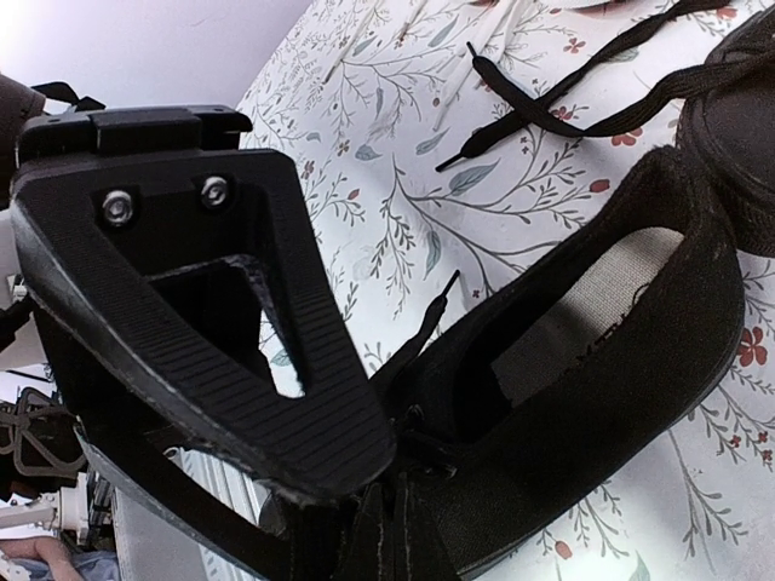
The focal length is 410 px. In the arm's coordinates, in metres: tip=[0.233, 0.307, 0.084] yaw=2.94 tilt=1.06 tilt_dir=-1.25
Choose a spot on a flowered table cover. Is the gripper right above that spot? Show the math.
Flowered table cover: at (687, 513)
Going straight down, the gripper lands at: (462, 489)
Gap right in the image ~ 0.061 m
Gap up in the image ~ -0.021 m
Image right, in the arm's axes = (cos(yaw), sin(yaw)) = (cos(2.94), sin(2.94)) = (-0.980, 0.200)
Image up, in the arm's axes = (-sin(yaw), cos(yaw)) = (-0.200, -0.980)
Move = gap right * image right + gap up * image up = 0.061 * (-0.980, 0.200) + (-0.021) * (-0.200, -0.980) = (-0.056, 0.033) m
New position = tip + move = (0.233, 0.307) + (-0.056, 0.033) = (0.177, 0.340) m
Length of the move = sqrt((-0.056)**2 + 0.033**2) = 0.065 m
Lined up (within 0.02 m)? 0.065 >= 0.02, so no
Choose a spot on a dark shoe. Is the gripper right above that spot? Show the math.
Dark shoe: at (728, 124)
Going straight down, the gripper lands at: (462, 489)
Gap right in the image ~ 0.105 m
Gap up in the image ~ 0.087 m
Image right, in the arm's axes = (cos(yaw), sin(yaw)) = (cos(2.94), sin(2.94)) = (-0.980, 0.200)
Image up, in the arm's axes = (-sin(yaw), cos(yaw)) = (-0.200, -0.980)
Move = gap right * image right + gap up * image up = 0.105 * (-0.980, 0.200) + 0.087 * (-0.200, -0.980) = (-0.120, -0.064) m
New position = tip + move = (0.233, 0.307) + (-0.120, -0.064) = (0.113, 0.243) m
Length of the move = sqrt((-0.120)**2 + (-0.064)**2) = 0.136 m
Lined up (within 0.02 m)? 0.136 >= 0.02, so no
